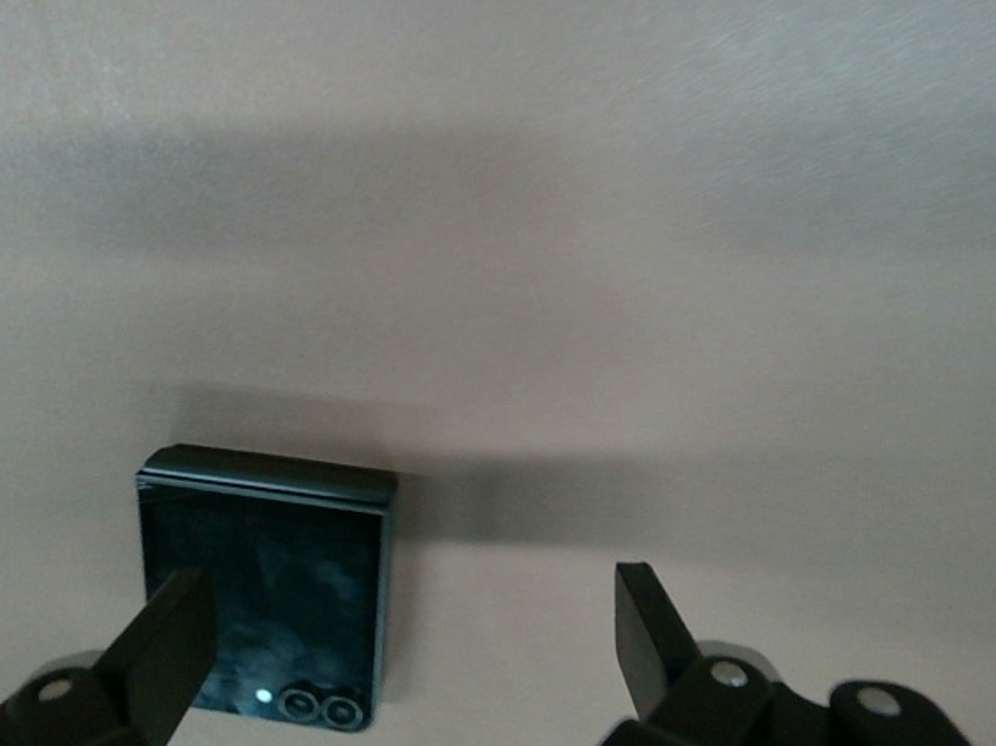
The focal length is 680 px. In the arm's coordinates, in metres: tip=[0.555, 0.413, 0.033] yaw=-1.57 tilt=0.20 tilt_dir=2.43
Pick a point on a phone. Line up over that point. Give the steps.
Phone: pixel (289, 533)
Where the gripper would land: (436, 507)
Gap right in the picture: about -0.037 m
Gap up in the picture: about 0.001 m
Picture right, in the arm's axes = (cos(yaw), sin(yaw)) = (cos(-1.57), sin(-1.57)) = (0.001, -1.000)
Picture up, in the arm's axes = (-sin(yaw), cos(yaw)) = (1.000, 0.001)
Move = gap right * picture right + gap up * picture up = -0.037 * (0.001, -1.000) + 0.001 * (1.000, 0.001) = (0.001, 0.037) m
Goal = tip + move = (0.555, 0.413) + (0.001, 0.037) = (0.556, 0.450) m
Length of the move = sqrt(0.001^2 + 0.037^2) = 0.037 m
Lined up already (within 0.02 m)? 0.037 >= 0.02, so no
